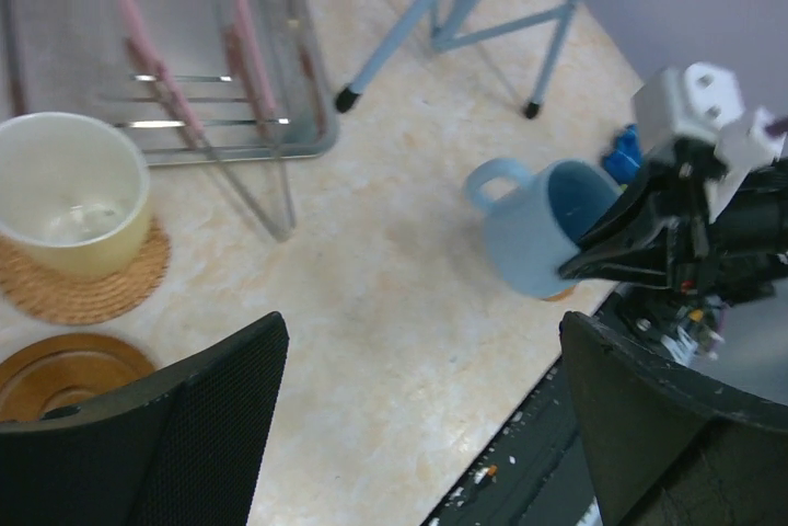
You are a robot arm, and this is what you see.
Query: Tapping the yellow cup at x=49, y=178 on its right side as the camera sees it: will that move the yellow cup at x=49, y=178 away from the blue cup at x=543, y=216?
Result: Yes
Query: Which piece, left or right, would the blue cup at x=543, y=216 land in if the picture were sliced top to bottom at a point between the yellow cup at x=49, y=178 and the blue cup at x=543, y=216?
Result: Right
